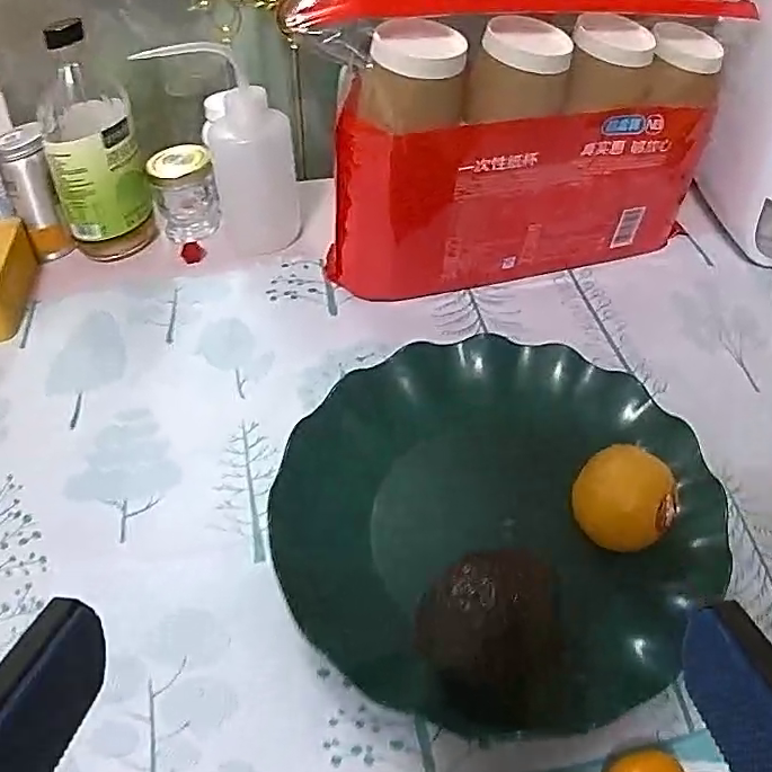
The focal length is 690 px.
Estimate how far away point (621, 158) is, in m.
0.428
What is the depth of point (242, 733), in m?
0.293
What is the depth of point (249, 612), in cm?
33.5
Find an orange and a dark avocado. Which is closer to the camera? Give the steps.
Orange: pixel (624, 498), depth ≈ 32.4 cm
Dark avocado: pixel (489, 633), depth ≈ 27.3 cm
Depths: 27.3 < 32.4
Closer to the camera: dark avocado
